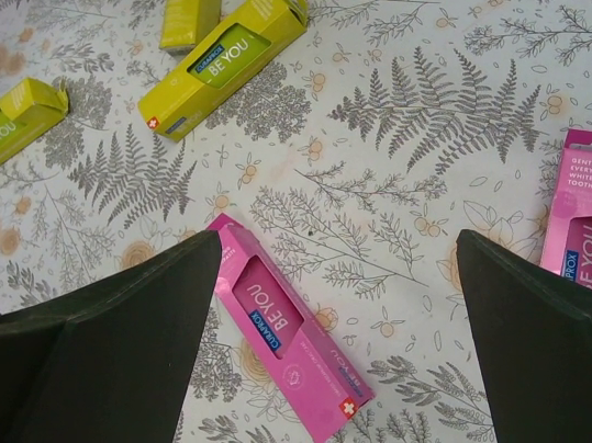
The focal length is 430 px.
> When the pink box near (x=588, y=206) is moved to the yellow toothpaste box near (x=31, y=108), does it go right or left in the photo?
left
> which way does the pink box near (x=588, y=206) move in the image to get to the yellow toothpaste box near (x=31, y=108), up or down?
up
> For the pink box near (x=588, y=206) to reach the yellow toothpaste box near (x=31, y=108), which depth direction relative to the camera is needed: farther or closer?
farther
